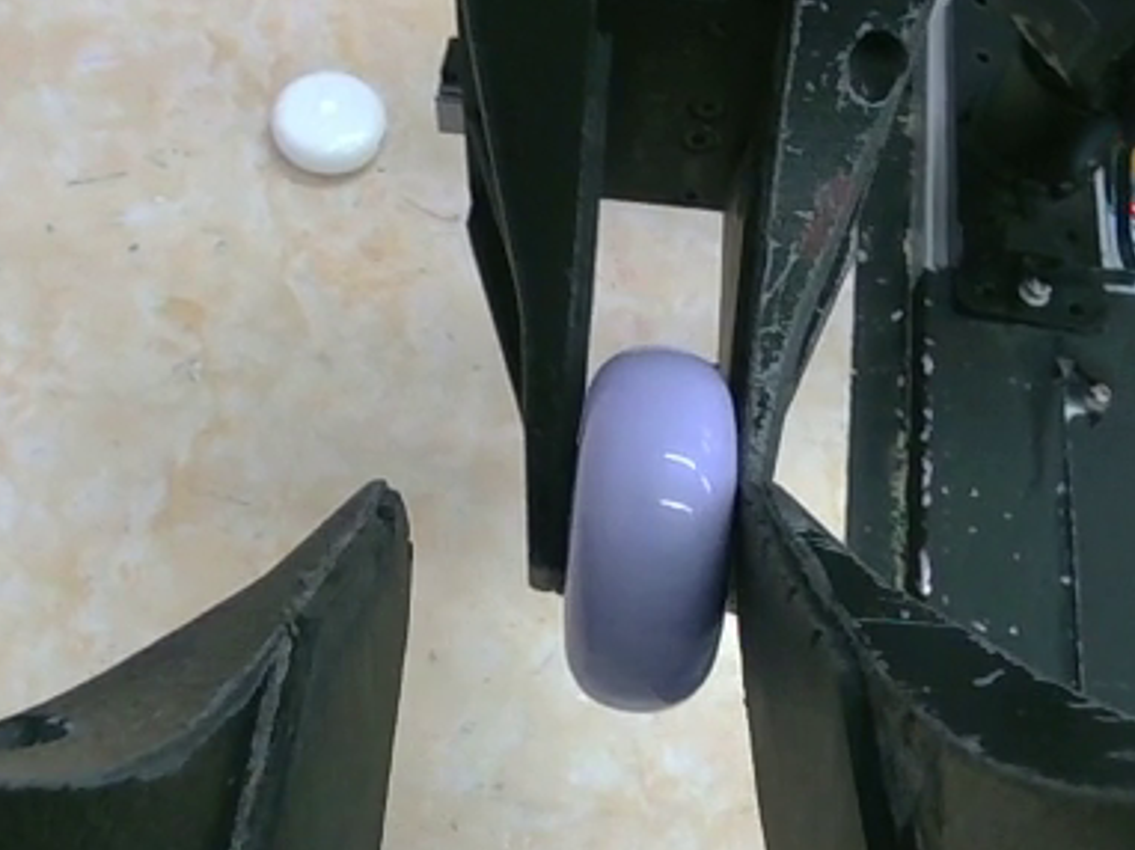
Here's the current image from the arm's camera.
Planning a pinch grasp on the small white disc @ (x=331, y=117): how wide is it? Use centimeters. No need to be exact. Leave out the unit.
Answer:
5
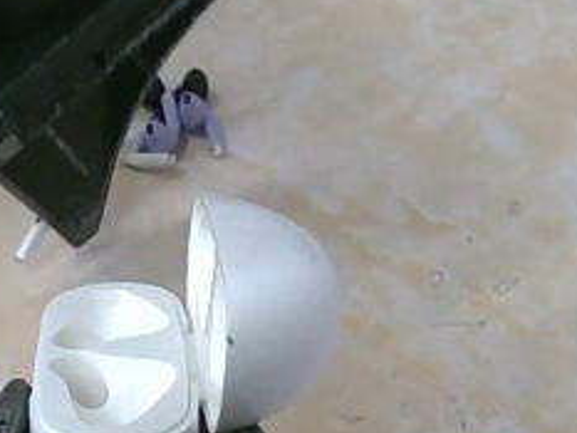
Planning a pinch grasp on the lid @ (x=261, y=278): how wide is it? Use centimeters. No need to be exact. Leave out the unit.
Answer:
2
